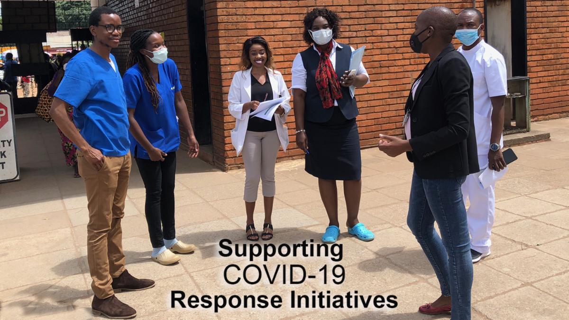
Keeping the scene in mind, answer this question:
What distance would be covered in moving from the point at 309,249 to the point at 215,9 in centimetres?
417

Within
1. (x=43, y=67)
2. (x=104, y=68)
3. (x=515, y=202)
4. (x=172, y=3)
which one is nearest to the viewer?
(x=104, y=68)

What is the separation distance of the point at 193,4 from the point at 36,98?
11.3 meters

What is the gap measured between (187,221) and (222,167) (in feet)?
7.61

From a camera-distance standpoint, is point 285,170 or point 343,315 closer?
point 343,315

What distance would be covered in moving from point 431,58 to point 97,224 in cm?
239

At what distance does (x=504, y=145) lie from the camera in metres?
8.22

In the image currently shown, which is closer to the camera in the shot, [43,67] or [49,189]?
[49,189]

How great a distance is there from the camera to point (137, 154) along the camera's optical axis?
4.23 metres

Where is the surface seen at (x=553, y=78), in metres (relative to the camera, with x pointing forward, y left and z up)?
(10.41, -5.33, 1.62)

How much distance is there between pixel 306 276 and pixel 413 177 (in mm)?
1265

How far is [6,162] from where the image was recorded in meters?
7.47

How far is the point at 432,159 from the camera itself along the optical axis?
293 cm

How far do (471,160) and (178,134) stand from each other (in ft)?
7.94

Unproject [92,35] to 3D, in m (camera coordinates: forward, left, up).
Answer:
(3.54, 1.29, 0.84)

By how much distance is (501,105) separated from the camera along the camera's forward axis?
12.8 ft

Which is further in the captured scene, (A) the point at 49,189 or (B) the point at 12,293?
(A) the point at 49,189

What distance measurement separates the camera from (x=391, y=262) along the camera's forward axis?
427cm

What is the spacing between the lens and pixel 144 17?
11.3m

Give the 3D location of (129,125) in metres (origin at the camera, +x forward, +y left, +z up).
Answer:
(4.04, 1.19, 0.27)

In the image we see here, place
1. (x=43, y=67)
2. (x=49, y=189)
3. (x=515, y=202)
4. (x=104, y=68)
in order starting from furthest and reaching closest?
(x=43, y=67) > (x=49, y=189) > (x=515, y=202) > (x=104, y=68)

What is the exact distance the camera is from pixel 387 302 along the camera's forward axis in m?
3.63

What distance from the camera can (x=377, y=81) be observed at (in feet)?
28.1
